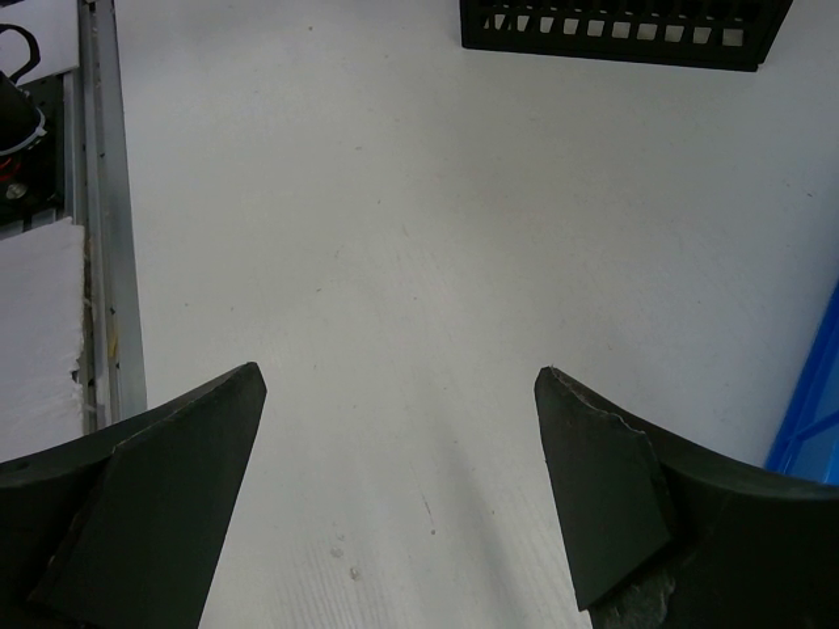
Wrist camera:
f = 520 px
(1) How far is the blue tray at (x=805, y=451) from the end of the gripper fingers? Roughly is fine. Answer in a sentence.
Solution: The gap between the jaw tips and the blue tray at (x=805, y=451) is about 22 cm.
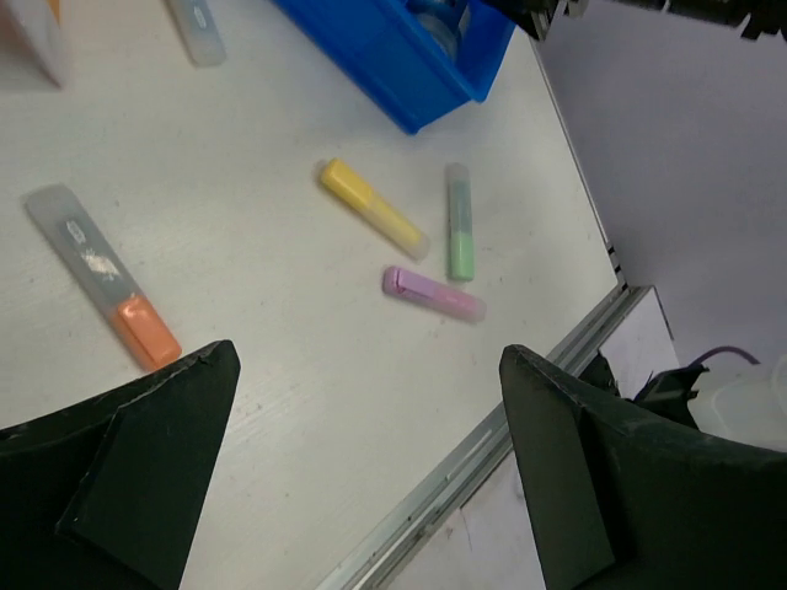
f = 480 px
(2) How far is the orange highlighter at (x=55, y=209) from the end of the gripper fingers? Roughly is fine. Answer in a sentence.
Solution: The gap between the jaw tips and the orange highlighter at (x=55, y=209) is about 22 cm.
